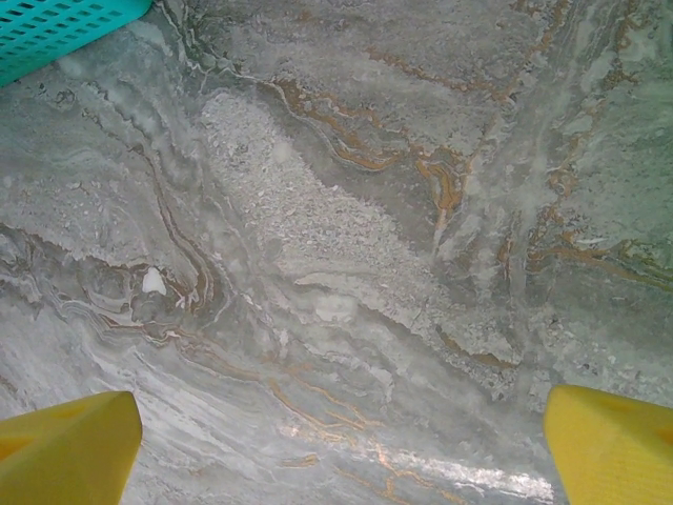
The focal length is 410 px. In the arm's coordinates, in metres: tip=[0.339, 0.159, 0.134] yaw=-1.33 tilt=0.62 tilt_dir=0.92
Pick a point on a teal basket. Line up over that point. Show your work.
Teal basket: pixel (54, 32)
Spot straight below the gripper: (439, 329)
Offset right in the picture ≈ -0.229 m
Offset up in the picture ≈ 0.183 m
Picture right, in the arm's axes = (cos(yaw), sin(yaw)) = (cos(-1.33), sin(-1.33)) = (0.238, -0.971)
Picture up, in the arm's axes = (-sin(yaw), cos(yaw)) = (0.971, 0.238)
Move = offset right * picture right + offset up * picture up = -0.229 * (0.238, -0.971) + 0.183 * (0.971, 0.238) = (0.123, 0.266) m
Target = tip + move = (0.339, 0.159) + (0.123, 0.266) = (0.462, 0.425) m
Distance to move = sqrt(0.123^2 + 0.266^2) = 0.293 m
Lined up before the move (within 0.02 m)? 0.293 >= 0.02, so no
